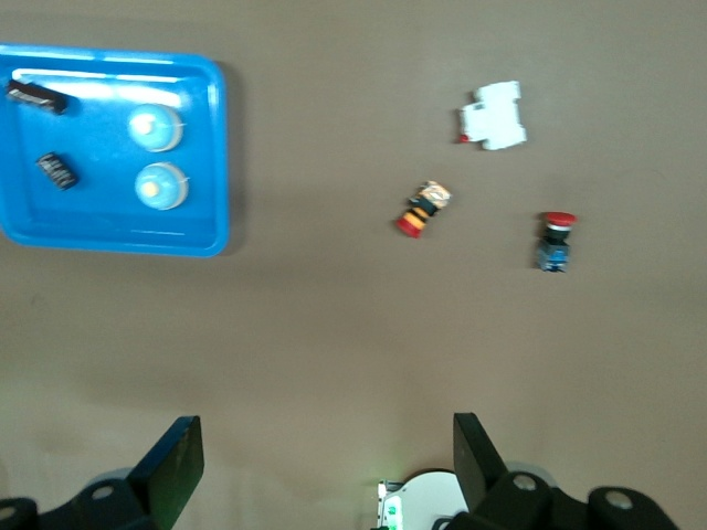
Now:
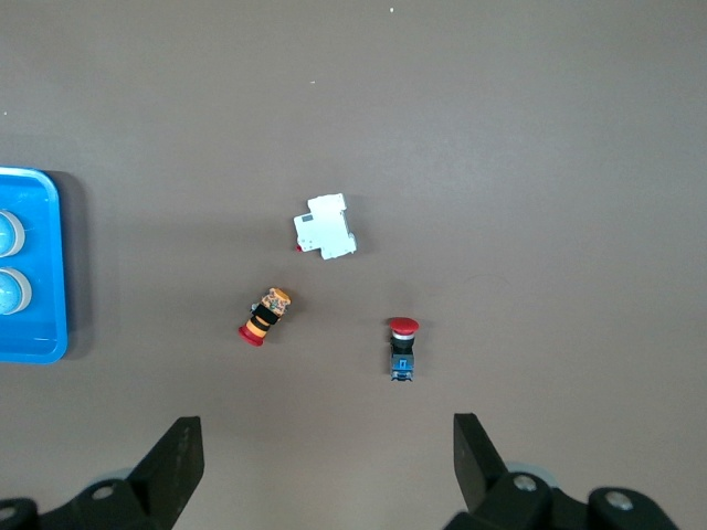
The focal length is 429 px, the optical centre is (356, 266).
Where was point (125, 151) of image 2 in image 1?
[288, 39]
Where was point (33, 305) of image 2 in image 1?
[190, 200]
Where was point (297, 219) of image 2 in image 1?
[468, 108]
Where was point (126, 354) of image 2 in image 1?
[279, 249]
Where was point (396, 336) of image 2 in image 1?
[553, 227]
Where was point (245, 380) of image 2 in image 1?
[395, 273]
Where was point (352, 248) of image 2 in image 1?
[521, 139]
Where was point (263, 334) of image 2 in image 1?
[421, 225]
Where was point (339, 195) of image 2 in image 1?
[514, 83]
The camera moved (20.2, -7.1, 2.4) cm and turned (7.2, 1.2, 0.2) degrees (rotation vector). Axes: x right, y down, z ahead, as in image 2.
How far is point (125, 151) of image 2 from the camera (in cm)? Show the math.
Match in image 1: (288, 39)
Lens distortion: small
Without the rotation = (288, 39) rotated by (-7.2, -1.2, -0.2) degrees = (282, 104)
Shift in x = 282 − 125 = 157 px
Pixels from centre = 282 − 356 = -74 px
Depth = (focal length × move right − pixels from centre × move ahead) ÷ shift = (429 × 20.2 − (-74) × 2.4) ÷ 157 = (8665.8 − (-177.6)) ÷ 157 = 8843.4 ÷ 157 = 56.3 cm
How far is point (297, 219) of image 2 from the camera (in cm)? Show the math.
Match in image 1: (468, 108)
Lens distortion: small
Without the rotation = (468, 108) rotated by (-7.2, -1.2, -0.2) degrees = (454, 167)
Shift in x = 454 − 297 = 157 px
Pixels from centre = 454 − 356 = 98 px
Depth = (focal length × move right − pixels from centre × move ahead) ÷ shift = (429 × 20.2 − 98 × 2.4) ÷ 157 = (8665.8 − 235.2) ÷ 157 = 8430.6 ÷ 157 = 53.7 cm
